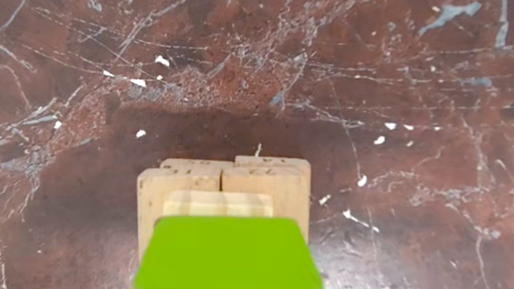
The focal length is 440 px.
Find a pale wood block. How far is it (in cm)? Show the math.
Location: (238, 200)
Endpoints: (166, 202), (272, 204)
Apparent span = √((272 - 166)² + (204 - 202)²) = 106 px
Real span ≈ 3.0 cm
Distance from the camera = focal length · real span / apparent span = 440 · 3.0 / 106 = 12.5 cm
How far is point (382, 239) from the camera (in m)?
0.155
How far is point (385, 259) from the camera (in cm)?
15.5
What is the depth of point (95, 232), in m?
0.161
